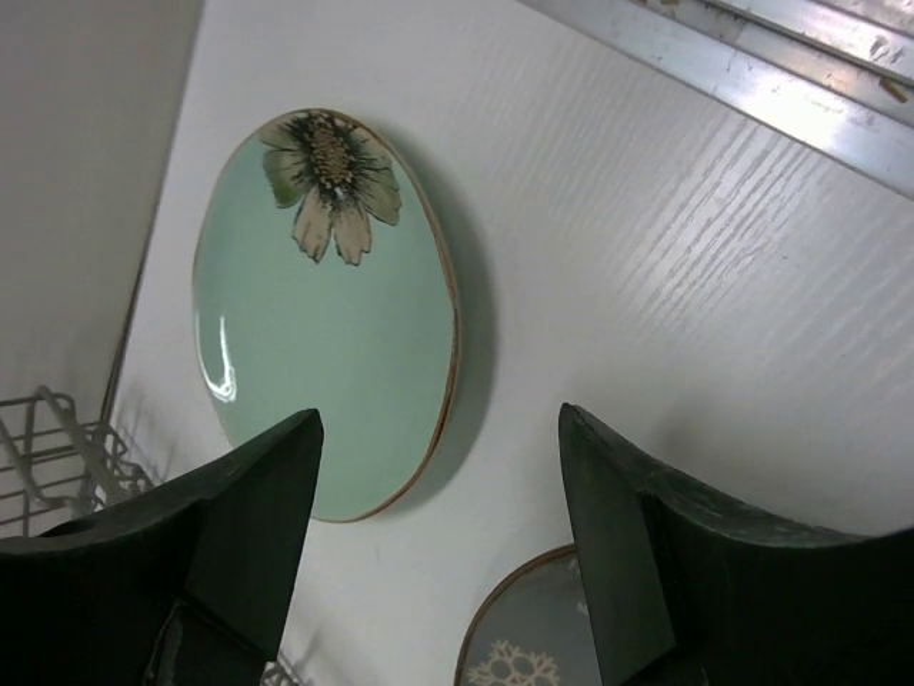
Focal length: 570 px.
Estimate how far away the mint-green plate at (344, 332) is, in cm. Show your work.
True size ≈ 19.5 cm
Edge pixels: (325, 110), (325, 519)
Size in the image = 519 − 110 = 409 px
Depth = focal length × true size ÷ size in the image = 570 × 19.5 ÷ 409 = 27.2 cm
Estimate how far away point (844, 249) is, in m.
0.158
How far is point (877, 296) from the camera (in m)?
0.154
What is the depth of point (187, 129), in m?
0.373
